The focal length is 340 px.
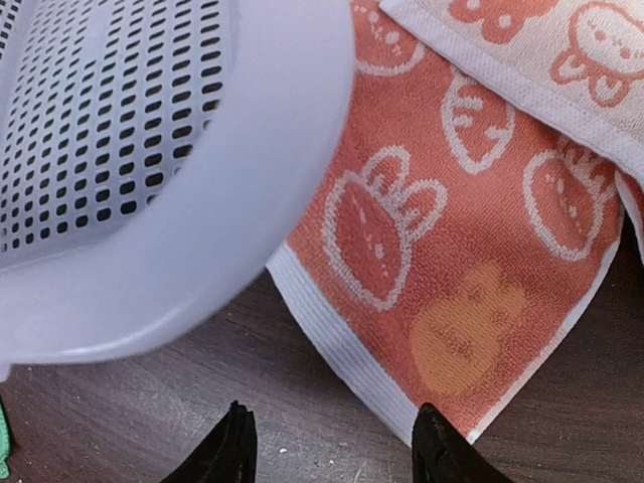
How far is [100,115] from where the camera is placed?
0.480ft

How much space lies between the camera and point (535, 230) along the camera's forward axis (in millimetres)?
127

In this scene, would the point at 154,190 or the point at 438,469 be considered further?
the point at 154,190

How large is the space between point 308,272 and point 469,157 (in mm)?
84

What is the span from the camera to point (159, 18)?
0.15 meters

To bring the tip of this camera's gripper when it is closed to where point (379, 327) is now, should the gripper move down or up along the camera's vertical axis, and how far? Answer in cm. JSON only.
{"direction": "up", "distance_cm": 2.0}

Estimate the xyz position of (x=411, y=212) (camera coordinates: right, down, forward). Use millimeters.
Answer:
(34, -11, 135)

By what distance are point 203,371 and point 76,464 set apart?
0.12 m

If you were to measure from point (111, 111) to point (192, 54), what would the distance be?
0.172 feet

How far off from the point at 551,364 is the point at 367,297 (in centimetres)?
9.2

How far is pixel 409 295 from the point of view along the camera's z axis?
132 millimetres

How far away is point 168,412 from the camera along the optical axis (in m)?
0.14

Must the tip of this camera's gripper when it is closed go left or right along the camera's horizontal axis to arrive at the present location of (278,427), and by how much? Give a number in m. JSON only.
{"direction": "left", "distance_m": 0.023}

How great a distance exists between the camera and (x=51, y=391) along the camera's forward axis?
14.1 centimetres

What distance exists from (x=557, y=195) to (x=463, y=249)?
55 mm

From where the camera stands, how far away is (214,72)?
141 millimetres

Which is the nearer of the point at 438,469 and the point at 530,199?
the point at 438,469

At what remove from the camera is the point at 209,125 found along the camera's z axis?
13.7 centimetres

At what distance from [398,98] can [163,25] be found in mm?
134

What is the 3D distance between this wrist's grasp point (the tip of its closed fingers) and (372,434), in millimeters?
48

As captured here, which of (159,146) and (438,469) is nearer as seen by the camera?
(438,469)

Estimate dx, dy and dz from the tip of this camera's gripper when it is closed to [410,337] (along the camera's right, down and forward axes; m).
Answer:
(0.032, -0.015, 0.038)

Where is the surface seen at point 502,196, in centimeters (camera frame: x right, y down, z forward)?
(7.5, -1.8, 13.2)

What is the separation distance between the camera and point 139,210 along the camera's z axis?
0.14 m

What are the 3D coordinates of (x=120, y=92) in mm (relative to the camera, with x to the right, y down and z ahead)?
(-110, -78, 146)
